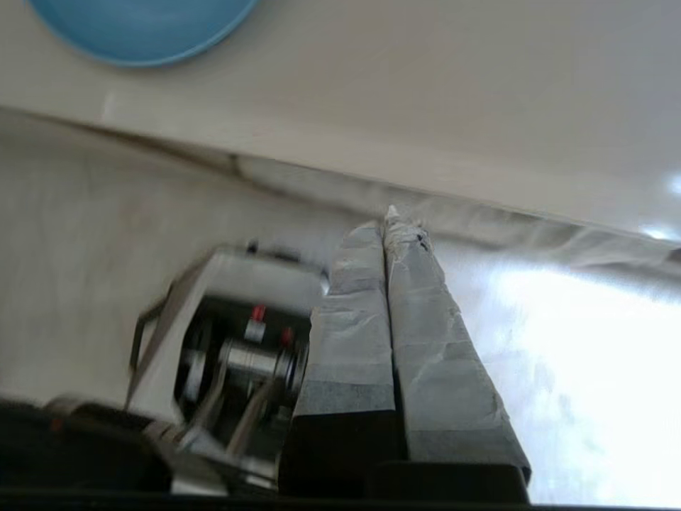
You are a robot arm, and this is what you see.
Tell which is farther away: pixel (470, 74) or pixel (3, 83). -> pixel (3, 83)
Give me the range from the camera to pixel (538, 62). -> 11.3 inches
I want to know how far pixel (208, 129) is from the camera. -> 12.5 inches
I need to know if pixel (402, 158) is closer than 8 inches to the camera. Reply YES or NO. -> NO
